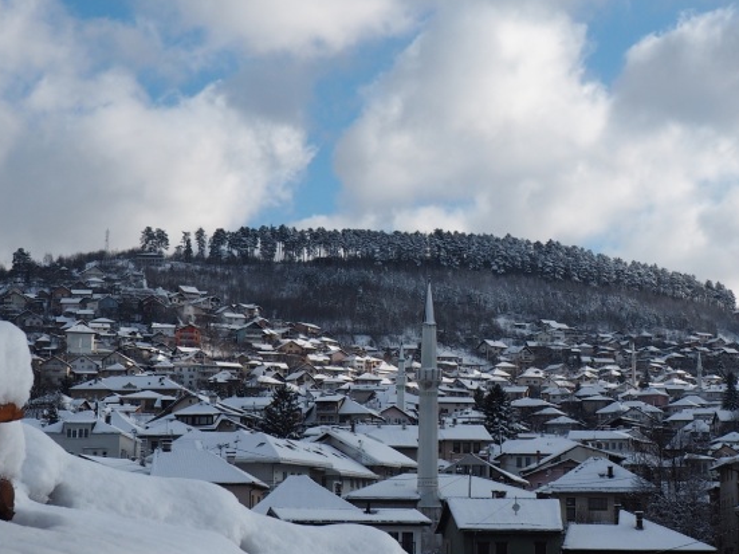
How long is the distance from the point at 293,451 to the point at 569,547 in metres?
20.0

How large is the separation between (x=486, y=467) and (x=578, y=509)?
12034 millimetres

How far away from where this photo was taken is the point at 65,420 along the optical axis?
7230cm

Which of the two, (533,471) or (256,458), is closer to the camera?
(256,458)

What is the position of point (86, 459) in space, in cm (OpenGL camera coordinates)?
(-127, -82, -600)

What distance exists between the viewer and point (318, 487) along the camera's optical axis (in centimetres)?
5328

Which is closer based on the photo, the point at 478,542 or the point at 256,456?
the point at 478,542

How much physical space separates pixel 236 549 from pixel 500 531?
158 feet

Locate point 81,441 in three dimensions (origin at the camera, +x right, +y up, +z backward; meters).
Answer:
(-15.17, -8.67, -70.51)

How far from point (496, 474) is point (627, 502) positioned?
10.8 meters

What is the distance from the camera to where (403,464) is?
254ft

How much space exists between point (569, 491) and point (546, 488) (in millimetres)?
1511

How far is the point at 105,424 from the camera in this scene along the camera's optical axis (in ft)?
242

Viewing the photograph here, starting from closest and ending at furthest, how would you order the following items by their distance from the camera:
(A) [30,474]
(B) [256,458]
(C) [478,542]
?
(A) [30,474]
(C) [478,542]
(B) [256,458]

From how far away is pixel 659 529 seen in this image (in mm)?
53859

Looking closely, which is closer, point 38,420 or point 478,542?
point 478,542

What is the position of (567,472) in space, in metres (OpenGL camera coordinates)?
(11.04, -10.87, -72.70)

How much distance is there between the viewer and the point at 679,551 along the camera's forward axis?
51793mm

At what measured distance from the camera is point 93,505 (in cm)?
510

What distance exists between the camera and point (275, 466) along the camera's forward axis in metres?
66.0

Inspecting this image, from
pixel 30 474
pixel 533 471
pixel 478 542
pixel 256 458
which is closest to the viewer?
pixel 30 474

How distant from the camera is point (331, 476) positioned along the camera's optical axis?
6956 cm

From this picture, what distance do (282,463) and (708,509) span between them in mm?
22439
